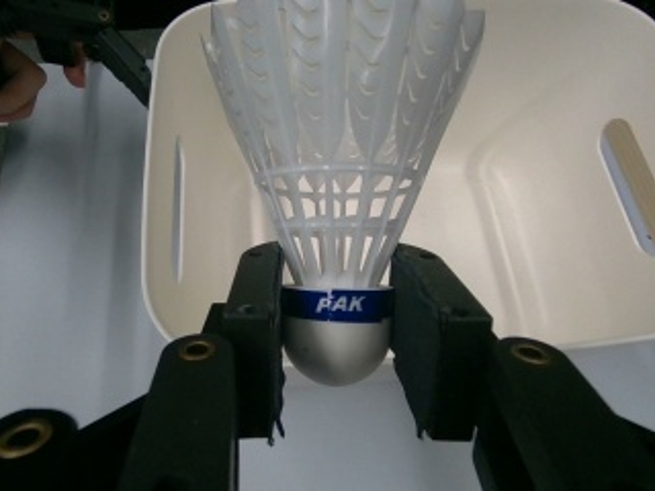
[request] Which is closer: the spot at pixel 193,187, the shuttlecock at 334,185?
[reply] the shuttlecock at 334,185
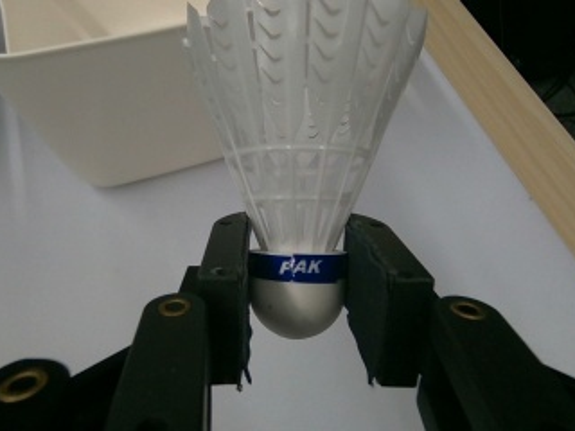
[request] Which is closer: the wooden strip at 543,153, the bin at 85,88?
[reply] the bin
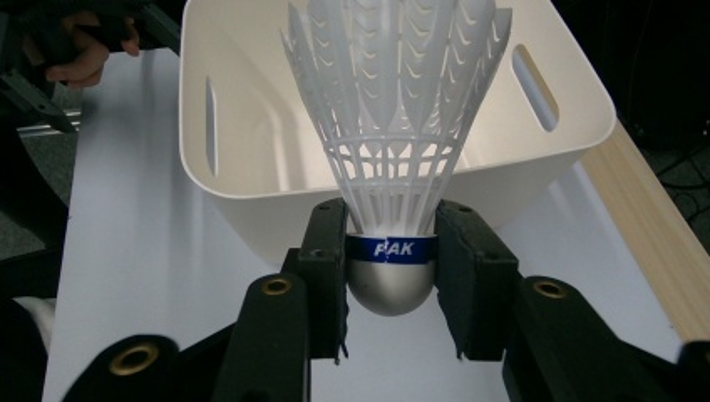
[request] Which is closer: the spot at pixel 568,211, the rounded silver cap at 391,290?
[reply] the rounded silver cap at 391,290
